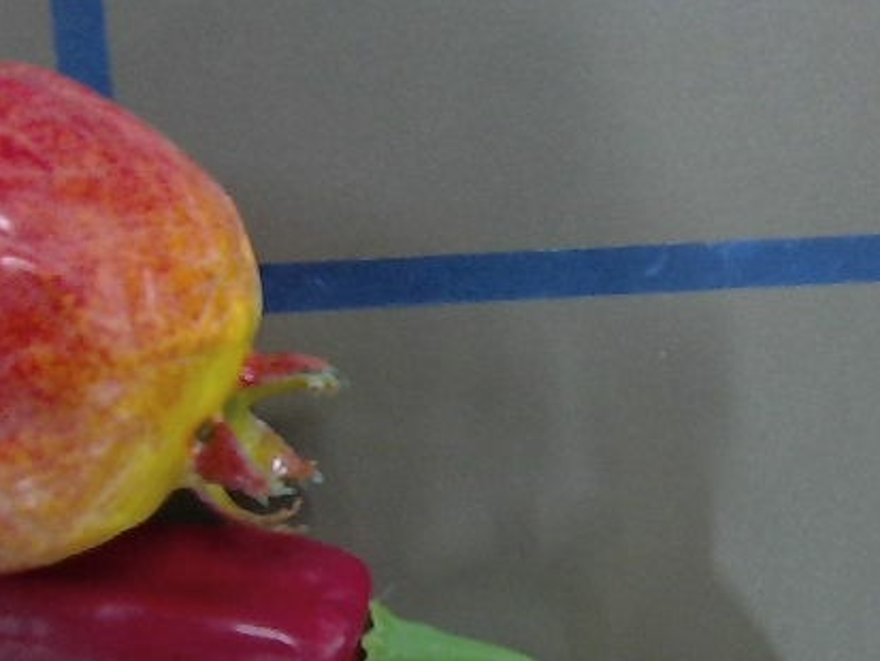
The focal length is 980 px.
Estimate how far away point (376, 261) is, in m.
0.198
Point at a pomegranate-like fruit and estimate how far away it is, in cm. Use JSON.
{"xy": [82, 376], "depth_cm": 13.1}
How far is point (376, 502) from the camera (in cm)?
20.1
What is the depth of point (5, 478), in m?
0.133
